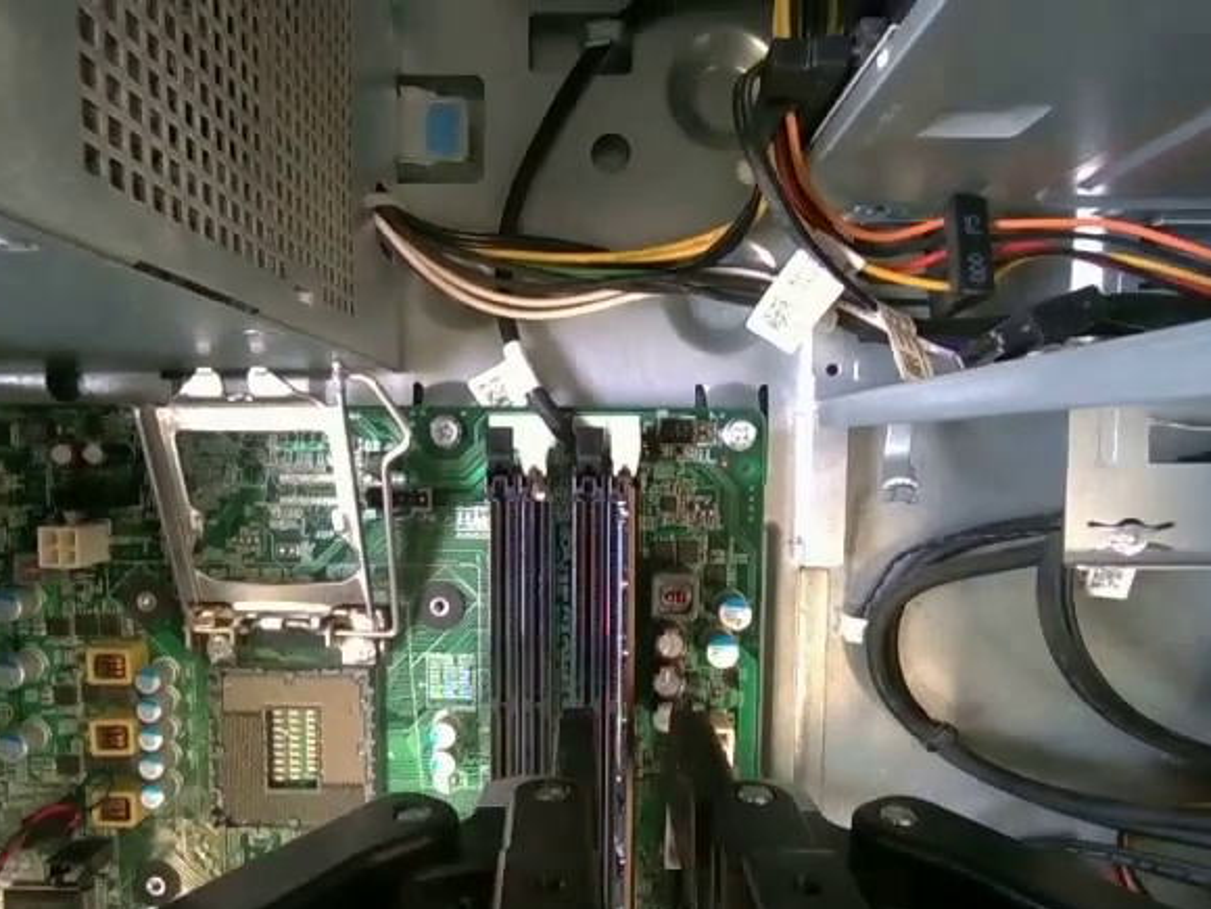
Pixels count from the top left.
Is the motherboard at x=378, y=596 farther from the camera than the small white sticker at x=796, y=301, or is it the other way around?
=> The motherboard
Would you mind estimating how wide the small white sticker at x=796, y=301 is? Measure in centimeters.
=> 1.3cm
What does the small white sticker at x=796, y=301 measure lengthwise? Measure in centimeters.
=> 1.9cm
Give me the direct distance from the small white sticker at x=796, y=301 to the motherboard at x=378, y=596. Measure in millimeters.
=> 119mm
